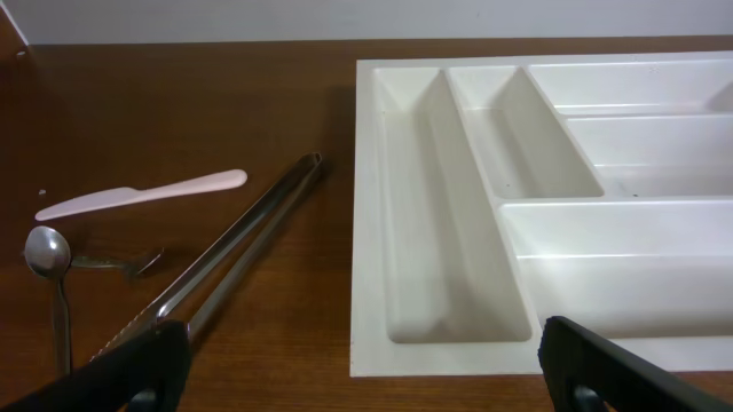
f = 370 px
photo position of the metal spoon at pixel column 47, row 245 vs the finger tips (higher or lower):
Higher.
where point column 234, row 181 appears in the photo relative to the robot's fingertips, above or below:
Above.
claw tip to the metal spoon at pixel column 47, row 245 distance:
28.8 cm.
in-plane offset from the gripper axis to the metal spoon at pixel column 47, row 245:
23.2 cm to the left, 7.0 cm down.
